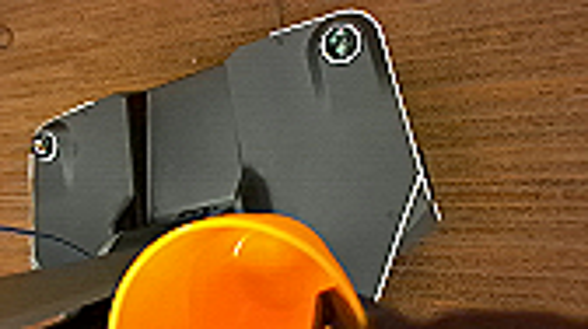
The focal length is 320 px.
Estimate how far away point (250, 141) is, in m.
0.454
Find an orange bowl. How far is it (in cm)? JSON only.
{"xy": [236, 274], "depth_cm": 16.3}
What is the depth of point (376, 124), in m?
0.407
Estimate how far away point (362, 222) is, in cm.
39.3
